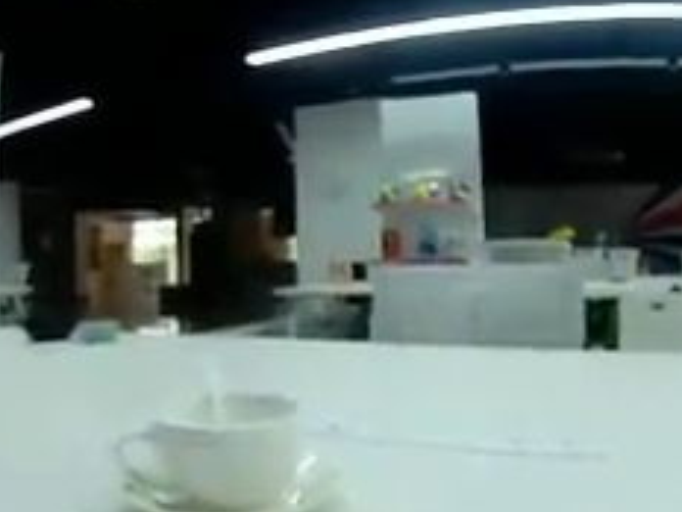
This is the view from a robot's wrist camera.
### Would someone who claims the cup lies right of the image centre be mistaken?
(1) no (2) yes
(2)

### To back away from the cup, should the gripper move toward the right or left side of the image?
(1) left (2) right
(2)

